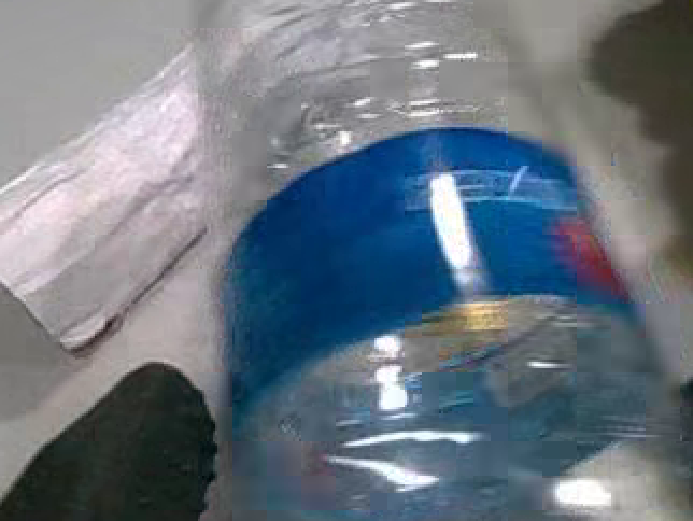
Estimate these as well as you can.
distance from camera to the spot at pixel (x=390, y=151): 4 inches
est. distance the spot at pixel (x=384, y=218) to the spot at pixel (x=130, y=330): 3 inches
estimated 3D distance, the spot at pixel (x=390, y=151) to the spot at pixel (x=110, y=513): 2 inches
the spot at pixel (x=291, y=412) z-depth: 4 inches
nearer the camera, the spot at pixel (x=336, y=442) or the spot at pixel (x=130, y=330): the spot at pixel (x=336, y=442)
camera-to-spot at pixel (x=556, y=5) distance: 8 inches
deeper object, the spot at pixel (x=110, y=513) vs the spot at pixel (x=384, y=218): the spot at pixel (x=384, y=218)
